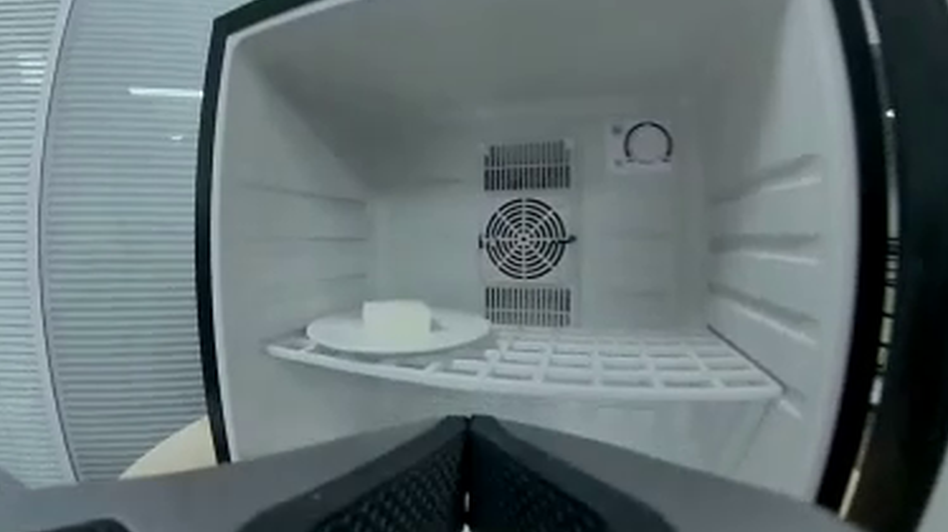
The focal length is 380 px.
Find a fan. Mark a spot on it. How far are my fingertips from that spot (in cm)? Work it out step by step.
Where the fingertips would meet: at (451, 415), depth: about 10.7 cm
Fan: at (528, 244), depth: about 37.6 cm
Ahead = object depth - fingertip depth = 37.6 - 10.7 = 26.9 cm
Right of the fingertips: about 5.9 cm
Down from the fingertips: about -4.3 cm
Total distance = sqrt(ahead^2 + right^2 + down^2) = sqrt(26.9^2 + 5.9^2 + (-4.3)^2) = 27.9 cm
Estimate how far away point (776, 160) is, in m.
0.191
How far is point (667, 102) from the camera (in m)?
0.334
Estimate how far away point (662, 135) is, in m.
0.348
